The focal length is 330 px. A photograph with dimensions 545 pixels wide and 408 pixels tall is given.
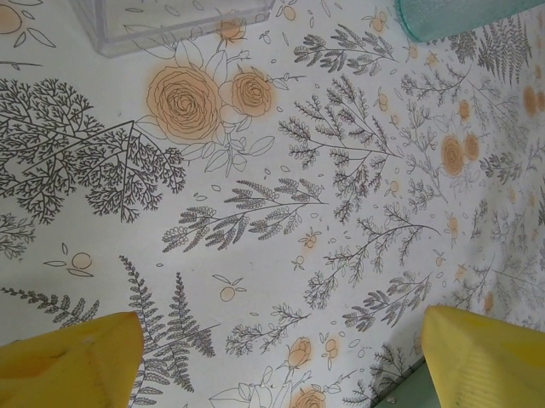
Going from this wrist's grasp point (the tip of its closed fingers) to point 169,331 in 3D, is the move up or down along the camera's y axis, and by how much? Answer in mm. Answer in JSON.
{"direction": "down", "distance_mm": 29}

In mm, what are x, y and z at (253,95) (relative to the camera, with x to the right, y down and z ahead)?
(-13, -64, 195)

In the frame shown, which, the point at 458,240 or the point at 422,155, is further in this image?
the point at 458,240

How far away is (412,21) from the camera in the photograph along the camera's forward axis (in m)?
0.269

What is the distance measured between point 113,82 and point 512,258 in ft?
1.434

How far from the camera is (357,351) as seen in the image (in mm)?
235

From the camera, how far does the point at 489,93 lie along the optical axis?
367 millimetres

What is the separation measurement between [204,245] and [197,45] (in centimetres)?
10.7

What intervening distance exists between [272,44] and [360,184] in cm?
11.3

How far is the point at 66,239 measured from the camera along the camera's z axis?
141 millimetres

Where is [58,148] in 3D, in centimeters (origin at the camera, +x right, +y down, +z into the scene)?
(-9.3, -2.4, 14.0)

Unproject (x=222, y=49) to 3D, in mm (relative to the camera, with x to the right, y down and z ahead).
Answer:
(-30, -87, 185)

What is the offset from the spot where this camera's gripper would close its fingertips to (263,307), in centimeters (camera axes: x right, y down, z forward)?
(-0.9, 2.6, 10.0)

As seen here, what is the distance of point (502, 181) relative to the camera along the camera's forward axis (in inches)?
14.87

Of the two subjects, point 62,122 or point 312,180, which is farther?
point 312,180

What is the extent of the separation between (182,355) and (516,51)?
0.507m

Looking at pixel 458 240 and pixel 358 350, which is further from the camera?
pixel 458 240

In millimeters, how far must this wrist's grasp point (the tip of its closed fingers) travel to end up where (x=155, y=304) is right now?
90

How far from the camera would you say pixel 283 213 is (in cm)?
20.4

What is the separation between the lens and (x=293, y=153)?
210 mm

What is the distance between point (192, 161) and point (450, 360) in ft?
0.460

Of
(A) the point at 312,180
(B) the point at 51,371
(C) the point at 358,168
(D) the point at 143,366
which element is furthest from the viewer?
(C) the point at 358,168

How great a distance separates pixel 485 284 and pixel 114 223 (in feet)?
1.184

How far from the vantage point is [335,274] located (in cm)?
22.6

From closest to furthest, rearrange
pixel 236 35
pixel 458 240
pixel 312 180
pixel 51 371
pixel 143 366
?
pixel 51 371 < pixel 143 366 < pixel 236 35 < pixel 312 180 < pixel 458 240

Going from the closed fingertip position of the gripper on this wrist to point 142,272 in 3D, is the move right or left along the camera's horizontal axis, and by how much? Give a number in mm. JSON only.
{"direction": "left", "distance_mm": 65}

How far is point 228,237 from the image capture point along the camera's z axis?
18.3cm
